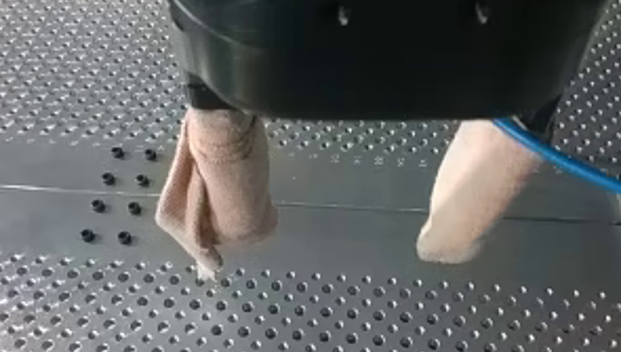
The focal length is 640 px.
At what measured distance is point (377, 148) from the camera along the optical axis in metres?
0.587

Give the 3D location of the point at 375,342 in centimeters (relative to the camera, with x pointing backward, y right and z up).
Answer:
(-46.7, 4.8, -12.2)

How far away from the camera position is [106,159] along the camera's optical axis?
57.9 cm

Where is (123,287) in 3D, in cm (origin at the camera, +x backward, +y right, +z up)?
(-49.6, -14.5, -8.6)

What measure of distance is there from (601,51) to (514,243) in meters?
0.276

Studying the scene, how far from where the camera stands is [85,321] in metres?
0.479

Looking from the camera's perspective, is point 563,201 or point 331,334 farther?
point 563,201

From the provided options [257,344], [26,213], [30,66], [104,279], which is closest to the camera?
[257,344]

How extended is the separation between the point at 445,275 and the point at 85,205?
30.5cm

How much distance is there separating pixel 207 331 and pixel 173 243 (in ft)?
0.275

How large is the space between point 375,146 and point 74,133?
0.280 m

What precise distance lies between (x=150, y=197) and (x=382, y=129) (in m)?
0.220

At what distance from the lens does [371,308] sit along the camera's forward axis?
0.485 meters

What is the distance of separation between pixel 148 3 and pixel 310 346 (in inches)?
17.72

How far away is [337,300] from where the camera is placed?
0.489 meters

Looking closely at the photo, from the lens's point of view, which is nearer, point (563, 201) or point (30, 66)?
point (563, 201)

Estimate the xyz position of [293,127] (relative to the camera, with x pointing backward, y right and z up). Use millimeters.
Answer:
(-605, -16, 46)

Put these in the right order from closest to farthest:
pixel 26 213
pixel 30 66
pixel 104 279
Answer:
1. pixel 104 279
2. pixel 26 213
3. pixel 30 66

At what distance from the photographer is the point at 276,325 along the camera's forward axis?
0.476m

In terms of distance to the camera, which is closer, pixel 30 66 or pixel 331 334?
pixel 331 334

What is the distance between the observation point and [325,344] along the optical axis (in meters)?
0.467

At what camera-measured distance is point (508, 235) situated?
528mm

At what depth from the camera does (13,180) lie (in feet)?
1.849
